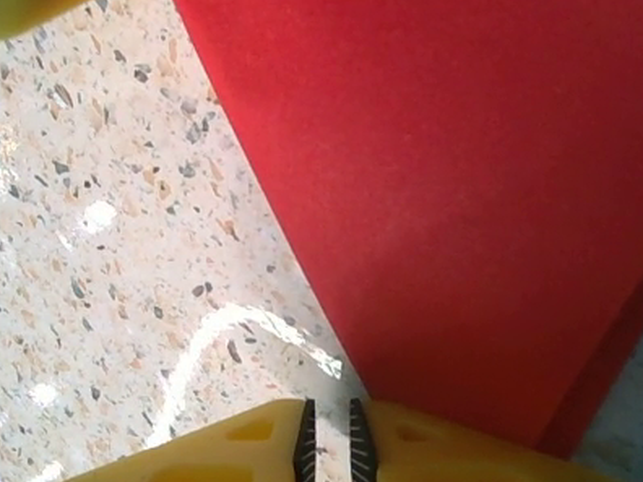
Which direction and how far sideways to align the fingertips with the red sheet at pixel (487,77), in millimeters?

right: 16 millimeters

